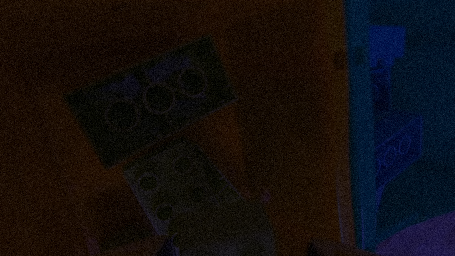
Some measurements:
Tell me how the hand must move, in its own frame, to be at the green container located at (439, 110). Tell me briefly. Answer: Should be 12.8 cm right, 0.8 cm up and 11.0 cm forward.
